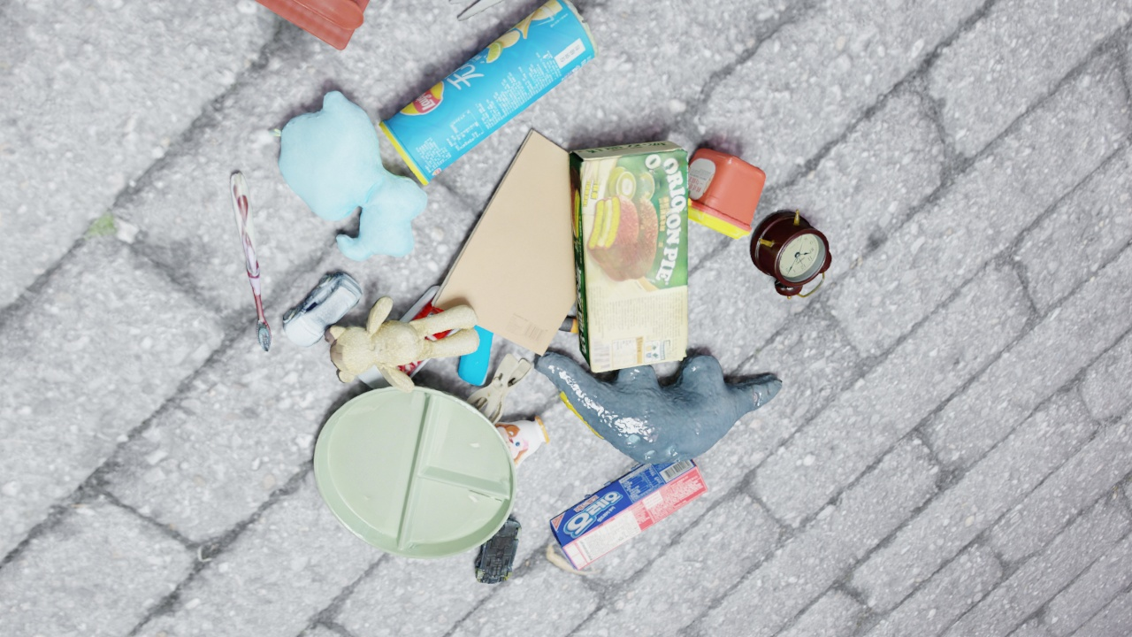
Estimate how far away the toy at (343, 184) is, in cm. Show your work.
Edge pixels: (300, 114), (404, 256)
True size ~ 16.8 cm
Size in pixels = sqrt((404 - 300)**2 + (256 - 114)**2) = 176 px
Focal length ~ 810 px
Depth = focal length * true size / size in pixels = 810 * 16.8 / 176 = 77.3 cm
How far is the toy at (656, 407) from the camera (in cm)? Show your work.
Edge pixels: (548, 379), (782, 381)
True size ~ 29.1 cm
Size in pixels = sqrt((782 - 548)**2 + (381 - 379)**2) = 234 px
Depth = focal length * true size / size in pixels = 810 * 29.1 / 234 = 100.7 cm
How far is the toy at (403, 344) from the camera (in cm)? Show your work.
Edge pixels: (328, 333), (478, 345)
True size ~ 15.6 cm
Size in pixels = sqrt((478 - 328)**2 + (345 - 333)**2) = 150 px
Depth = focal length * true size / size in pixels = 810 * 15.6 / 150 = 84.2 cm
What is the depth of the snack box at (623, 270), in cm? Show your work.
Edge pixels: (627, 144), (637, 366)
True size ~ 24.0 cm
Size in pixels = sqrt((637 - 627)**2 + (366 - 144)**2) = 222 px
Depth = focal length * true size / size in pixels = 810 * 24.0 / 222 = 87.6 cm
